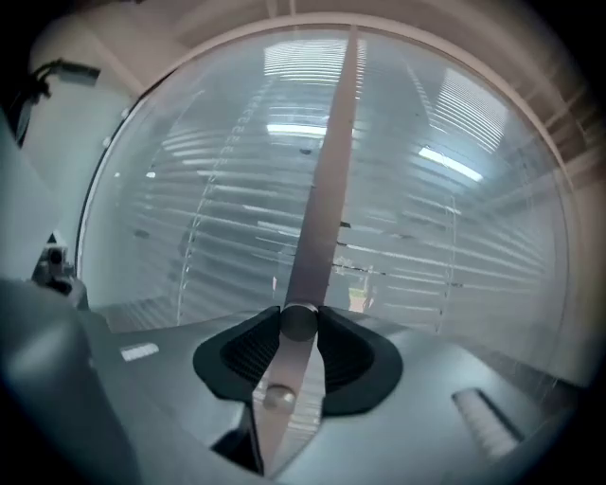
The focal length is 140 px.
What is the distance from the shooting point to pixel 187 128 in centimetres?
22.1

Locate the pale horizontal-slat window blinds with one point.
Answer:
[188,219]

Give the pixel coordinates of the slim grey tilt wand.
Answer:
(331, 160)
